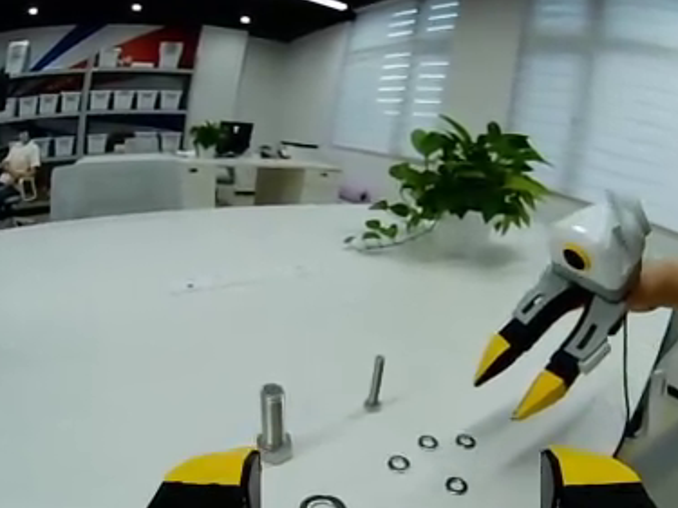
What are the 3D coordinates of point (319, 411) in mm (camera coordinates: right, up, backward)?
(-22, -152, -351)

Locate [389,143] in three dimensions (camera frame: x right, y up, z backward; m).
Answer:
(0.449, 1.028, -3.428)

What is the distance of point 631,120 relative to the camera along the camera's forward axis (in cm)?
167.2

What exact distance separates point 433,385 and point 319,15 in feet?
16.007

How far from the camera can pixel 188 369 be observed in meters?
0.382

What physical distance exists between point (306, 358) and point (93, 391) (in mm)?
250

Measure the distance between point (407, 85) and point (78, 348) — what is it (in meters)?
3.408

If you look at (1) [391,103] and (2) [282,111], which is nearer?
(1) [391,103]

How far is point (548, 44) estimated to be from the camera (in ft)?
6.786

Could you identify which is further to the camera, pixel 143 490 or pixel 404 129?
pixel 404 129

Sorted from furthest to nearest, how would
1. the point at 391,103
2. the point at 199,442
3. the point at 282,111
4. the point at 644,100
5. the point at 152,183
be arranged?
1. the point at 282,111
2. the point at 391,103
3. the point at 644,100
4. the point at 152,183
5. the point at 199,442

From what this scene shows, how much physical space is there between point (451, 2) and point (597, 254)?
346.8 cm

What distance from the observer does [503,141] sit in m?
0.908

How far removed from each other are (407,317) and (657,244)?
1947 mm

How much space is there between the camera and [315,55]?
4412 millimetres

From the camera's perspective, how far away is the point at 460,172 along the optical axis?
0.950 meters

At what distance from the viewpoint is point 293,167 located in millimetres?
2709

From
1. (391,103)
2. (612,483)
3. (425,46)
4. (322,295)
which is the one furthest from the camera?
(391,103)

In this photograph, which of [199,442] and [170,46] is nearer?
[199,442]

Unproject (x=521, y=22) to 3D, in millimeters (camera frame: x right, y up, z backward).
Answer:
(1260, 1751, -2211)

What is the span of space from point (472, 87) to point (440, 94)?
36.7 cm

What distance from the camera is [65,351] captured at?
36.3 centimetres

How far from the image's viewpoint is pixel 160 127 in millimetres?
3975
